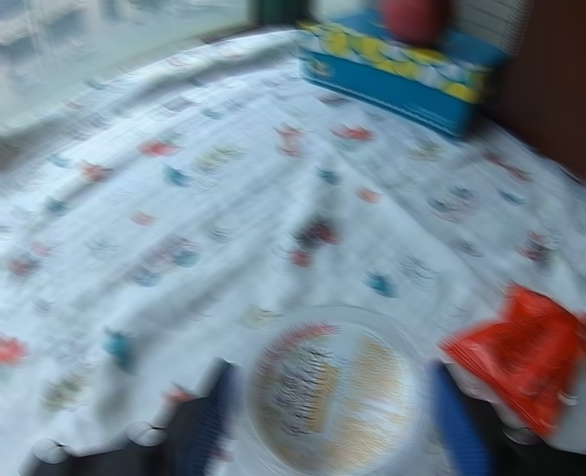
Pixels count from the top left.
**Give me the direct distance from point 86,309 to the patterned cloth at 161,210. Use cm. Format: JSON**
{"value_cm": 10.4}

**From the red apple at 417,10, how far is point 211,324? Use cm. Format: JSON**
{"value_cm": 35.1}

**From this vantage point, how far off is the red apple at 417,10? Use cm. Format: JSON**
{"value_cm": 29.1}

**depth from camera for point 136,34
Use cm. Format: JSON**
{"value_cm": 45.4}

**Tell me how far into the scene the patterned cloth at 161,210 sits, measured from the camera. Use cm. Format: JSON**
{"value_cm": 28.0}

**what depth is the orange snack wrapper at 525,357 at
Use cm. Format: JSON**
{"value_cm": 16.1}

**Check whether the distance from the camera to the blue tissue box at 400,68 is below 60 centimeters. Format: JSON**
{"value": true}

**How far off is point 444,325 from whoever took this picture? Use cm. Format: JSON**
{"value_cm": 20.4}

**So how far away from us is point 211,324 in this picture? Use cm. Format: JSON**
{"value_cm": 21.0}

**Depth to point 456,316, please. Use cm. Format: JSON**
{"value_cm": 20.8}

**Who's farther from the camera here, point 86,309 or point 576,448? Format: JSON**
{"value": "point 86,309"}

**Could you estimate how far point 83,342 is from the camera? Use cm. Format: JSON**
{"value_cm": 19.9}

